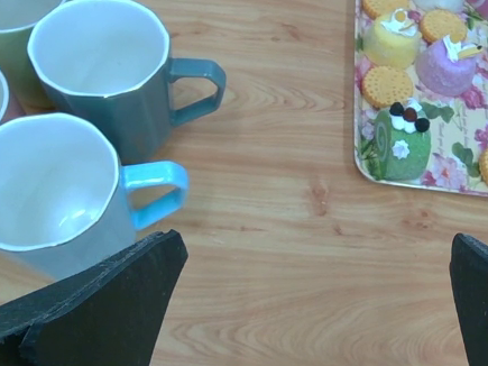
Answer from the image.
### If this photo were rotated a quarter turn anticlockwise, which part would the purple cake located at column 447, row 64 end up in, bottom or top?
top

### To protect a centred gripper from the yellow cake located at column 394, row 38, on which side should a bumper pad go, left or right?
right

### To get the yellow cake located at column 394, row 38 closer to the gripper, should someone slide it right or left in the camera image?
left

